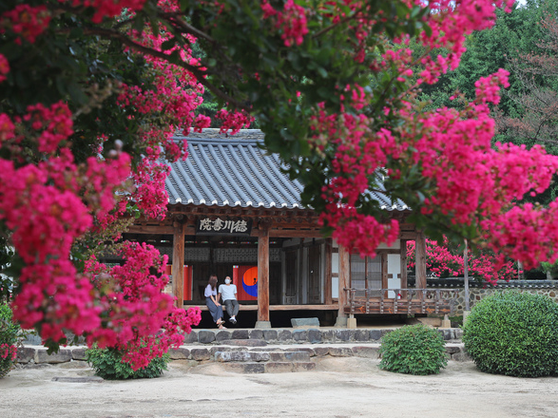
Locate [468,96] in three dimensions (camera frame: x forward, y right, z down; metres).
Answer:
(26.90, 9.06, -5.40)

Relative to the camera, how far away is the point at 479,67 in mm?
26624

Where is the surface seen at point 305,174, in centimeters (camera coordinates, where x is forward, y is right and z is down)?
(276, 13, -17)

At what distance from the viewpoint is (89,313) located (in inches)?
70.1

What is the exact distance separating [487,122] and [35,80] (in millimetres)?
1926

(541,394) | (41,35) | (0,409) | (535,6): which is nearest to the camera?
(41,35)

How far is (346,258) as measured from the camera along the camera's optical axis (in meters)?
15.7

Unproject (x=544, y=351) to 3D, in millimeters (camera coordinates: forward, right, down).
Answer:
(10934, 5156, 2782)

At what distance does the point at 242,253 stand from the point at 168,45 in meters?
16.8

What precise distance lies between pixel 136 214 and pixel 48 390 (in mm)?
5899

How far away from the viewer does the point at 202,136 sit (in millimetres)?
18422

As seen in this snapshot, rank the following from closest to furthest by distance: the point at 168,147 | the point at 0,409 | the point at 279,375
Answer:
1. the point at 168,147
2. the point at 0,409
3. the point at 279,375

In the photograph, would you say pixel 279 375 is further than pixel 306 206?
Yes

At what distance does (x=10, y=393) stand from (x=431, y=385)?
7185mm

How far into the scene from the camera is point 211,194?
558 inches

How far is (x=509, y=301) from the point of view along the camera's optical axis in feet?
37.6

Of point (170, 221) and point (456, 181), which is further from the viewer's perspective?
point (170, 221)

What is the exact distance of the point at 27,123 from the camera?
7.91 feet

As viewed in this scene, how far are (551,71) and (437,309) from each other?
13428 millimetres

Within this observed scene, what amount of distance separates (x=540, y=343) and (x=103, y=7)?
36.4 ft

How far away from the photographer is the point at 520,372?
36.5 feet

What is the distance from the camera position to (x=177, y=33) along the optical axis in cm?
285

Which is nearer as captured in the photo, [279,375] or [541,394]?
[541,394]
